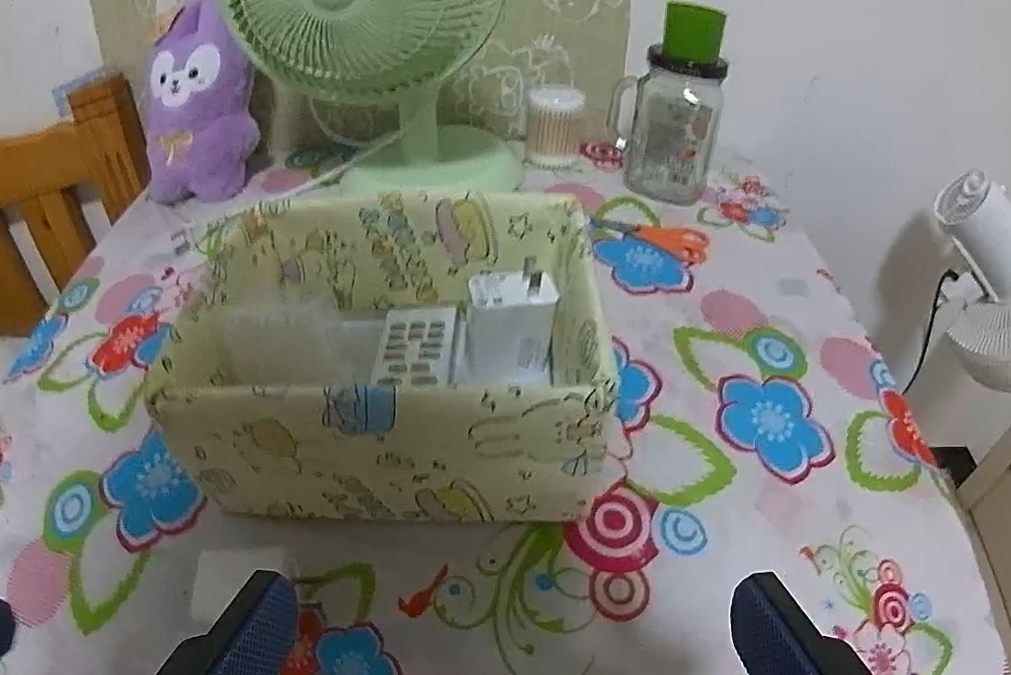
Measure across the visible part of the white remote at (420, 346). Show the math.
True span ≈ 4.3 cm
Endpoints: (379, 346), (453, 346)
Span in the image = 453 - 379 = 74 px
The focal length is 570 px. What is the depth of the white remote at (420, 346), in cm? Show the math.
Distance = focal length * true span / span in the image = 570 * 4.3 / 74 = 33.1 cm
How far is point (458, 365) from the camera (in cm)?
33.4
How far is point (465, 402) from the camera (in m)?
0.21
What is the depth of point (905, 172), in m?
0.59
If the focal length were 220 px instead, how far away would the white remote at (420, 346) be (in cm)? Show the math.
Distance = focal length * true span / span in the image = 220 * 4.3 / 74 = 12.8 cm
